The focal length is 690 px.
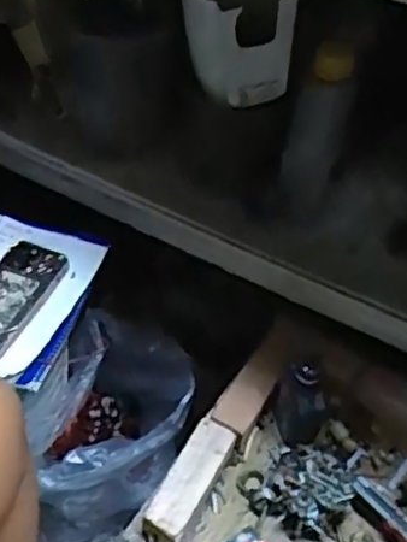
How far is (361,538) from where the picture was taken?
2.272 ft

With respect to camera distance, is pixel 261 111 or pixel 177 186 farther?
pixel 177 186

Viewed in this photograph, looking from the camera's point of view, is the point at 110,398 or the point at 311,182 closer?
the point at 311,182

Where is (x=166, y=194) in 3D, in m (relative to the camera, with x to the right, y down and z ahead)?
(-0.048, -0.099, 0.885)

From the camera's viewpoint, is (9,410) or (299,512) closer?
(9,410)

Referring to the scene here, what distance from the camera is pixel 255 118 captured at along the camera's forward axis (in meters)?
0.780

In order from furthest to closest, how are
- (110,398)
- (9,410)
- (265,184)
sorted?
(110,398) > (265,184) > (9,410)

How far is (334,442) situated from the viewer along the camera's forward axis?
2.468 ft

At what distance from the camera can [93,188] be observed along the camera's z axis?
33.54 inches

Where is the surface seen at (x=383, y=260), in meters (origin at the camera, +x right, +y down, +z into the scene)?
(0.215, -0.013, 0.845)

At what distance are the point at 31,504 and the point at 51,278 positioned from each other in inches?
10.32

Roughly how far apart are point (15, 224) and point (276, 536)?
0.478m

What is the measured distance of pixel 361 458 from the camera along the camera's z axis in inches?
29.41

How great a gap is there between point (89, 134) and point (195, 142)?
171 mm

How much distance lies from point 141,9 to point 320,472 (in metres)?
0.578

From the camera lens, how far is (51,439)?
841 mm

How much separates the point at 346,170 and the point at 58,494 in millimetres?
482

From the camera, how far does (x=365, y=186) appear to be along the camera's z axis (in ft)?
2.592

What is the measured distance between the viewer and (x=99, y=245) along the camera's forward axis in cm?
84.2

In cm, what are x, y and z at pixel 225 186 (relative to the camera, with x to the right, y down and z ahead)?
(2.7, -10.4, 84.4)

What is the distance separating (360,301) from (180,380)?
23.3 cm

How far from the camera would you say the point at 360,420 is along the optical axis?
77.2 centimetres

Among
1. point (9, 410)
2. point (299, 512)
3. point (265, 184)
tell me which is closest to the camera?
point (9, 410)
